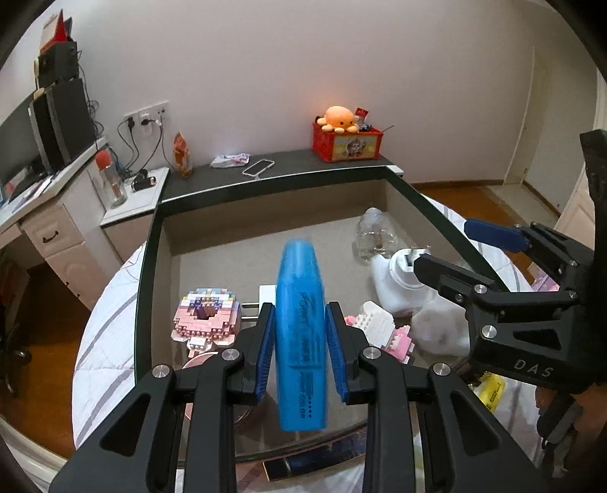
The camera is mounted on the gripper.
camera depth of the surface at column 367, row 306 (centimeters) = 16
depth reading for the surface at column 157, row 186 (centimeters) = 88
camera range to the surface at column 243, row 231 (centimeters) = 25
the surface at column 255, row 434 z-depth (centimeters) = 12
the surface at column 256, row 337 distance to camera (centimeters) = 9
